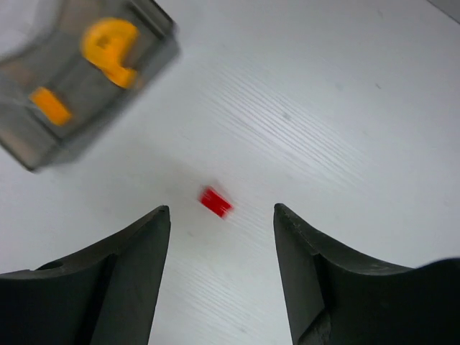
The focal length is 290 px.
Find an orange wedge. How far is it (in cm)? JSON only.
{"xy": [109, 49], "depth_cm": 25.1}
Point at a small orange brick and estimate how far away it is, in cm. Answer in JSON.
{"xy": [50, 106], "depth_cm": 26.5}
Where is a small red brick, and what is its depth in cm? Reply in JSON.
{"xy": [215, 202], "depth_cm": 28.4}
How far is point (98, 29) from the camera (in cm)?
26.2
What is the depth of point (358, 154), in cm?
29.1
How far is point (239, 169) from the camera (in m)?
0.29
